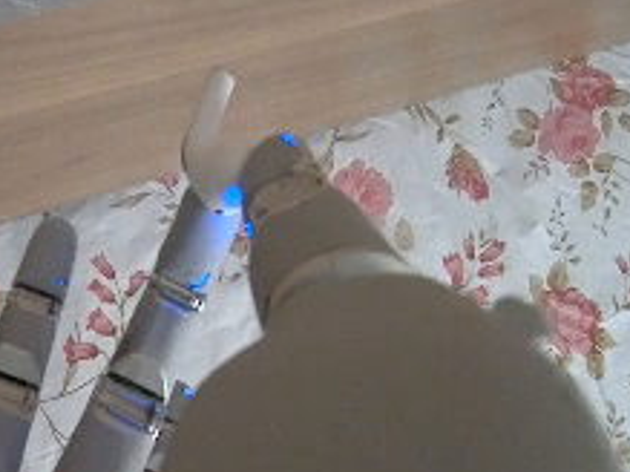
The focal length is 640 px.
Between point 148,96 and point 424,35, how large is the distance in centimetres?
20.2

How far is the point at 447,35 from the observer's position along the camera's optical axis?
0.52 metres

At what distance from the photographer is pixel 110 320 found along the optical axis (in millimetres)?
513

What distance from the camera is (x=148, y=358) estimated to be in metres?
0.14

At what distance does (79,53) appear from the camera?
314mm

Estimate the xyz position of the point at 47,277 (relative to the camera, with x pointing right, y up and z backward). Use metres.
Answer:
(-0.070, -0.009, -0.160)

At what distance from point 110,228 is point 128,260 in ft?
0.10

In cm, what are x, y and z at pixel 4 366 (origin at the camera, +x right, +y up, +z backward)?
(-6.9, -2.6, -13.1)

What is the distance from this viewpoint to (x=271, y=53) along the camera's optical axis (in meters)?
0.41

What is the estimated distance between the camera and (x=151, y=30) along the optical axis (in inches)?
12.84

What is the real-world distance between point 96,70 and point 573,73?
509mm

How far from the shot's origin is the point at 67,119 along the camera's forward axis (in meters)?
0.37

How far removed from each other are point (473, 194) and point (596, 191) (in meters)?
0.12

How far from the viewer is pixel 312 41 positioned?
42.5 cm

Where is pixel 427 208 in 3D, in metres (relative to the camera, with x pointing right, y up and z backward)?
(0.090, 0.017, -0.631)

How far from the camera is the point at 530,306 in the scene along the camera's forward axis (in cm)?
64.3

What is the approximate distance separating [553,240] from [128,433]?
592 millimetres

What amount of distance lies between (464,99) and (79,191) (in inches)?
14.20
